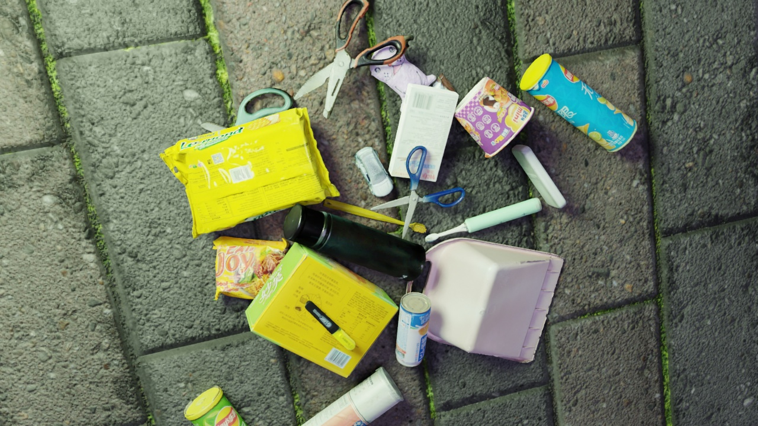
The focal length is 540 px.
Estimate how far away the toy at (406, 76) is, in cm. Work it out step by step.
Edge pixels: (379, 49), (432, 84)
True size across the view ≈ 10.5 cm
Size in pixels = √((432 − 379)² + (84 − 49)²) = 64 px
Distance from the camera = focal length × true size ÷ size in pixels = 540 × 10.5 ÷ 64 = 88.6 cm
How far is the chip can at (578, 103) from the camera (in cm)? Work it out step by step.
Edge pixels: (528, 66), (628, 143)
True size across the view ≈ 22.1 cm
Size in pixels = √((628 − 528)² + (143 − 66)²) = 126 px
Distance from the camera = focal length × true size ÷ size in pixels = 540 × 22.1 ÷ 126 = 94.7 cm
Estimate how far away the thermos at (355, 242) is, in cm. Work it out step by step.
Edge pixels: (284, 220), (424, 267)
True size across the view ≈ 24.8 cm
Size in pixels = √((424 − 284)² + (267 − 220)²) = 148 px
Distance from the camera = focal length × true size ÷ size in pixels = 540 × 24.8 ÷ 148 = 90.5 cm
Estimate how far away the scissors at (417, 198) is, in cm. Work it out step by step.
Edge pixels: (370, 209), (426, 157)
True size across the view ≈ 13.1 cm
Size in pixels = √((426 − 370)² + (209 − 157)²) = 76 px
Distance from the camera = focal length × true size ÷ size in pixels = 540 × 13.1 ÷ 76 = 93.1 cm
